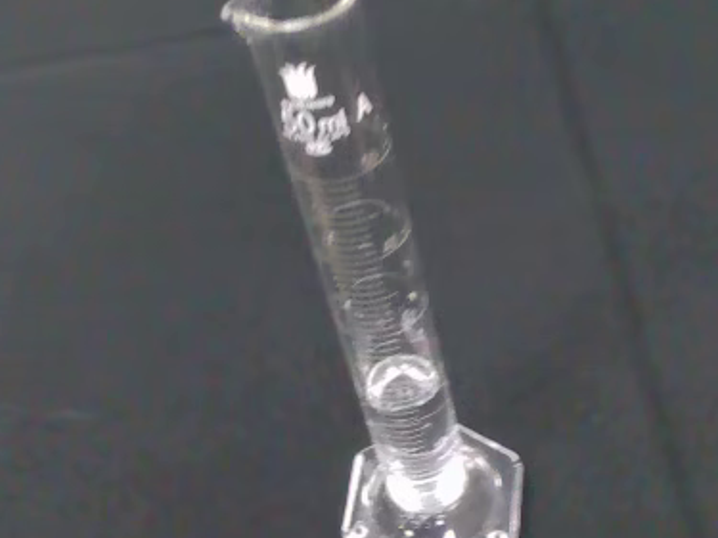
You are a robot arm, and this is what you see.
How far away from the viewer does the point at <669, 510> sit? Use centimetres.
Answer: The camera's distance to the point at <669, 510> comes out to 36.8 cm.
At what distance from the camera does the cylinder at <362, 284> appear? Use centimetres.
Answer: Relative to the camera, the cylinder at <362, 284> sits at a depth of 30.5 cm.
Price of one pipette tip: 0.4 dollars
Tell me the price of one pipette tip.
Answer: 0.4 dollars
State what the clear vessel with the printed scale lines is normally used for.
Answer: Measuring liquid volumes
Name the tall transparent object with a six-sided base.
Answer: It is a glass graduated cylinder.
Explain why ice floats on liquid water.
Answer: Ice floats because it is less dense than liquid water.
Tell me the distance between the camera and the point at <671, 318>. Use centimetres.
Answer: The range from the camera to the point at <671, 318> is 42.3 cm.
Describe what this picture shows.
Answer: A clear graduated cylinder holding some colorless liquid stands on a dark surface.
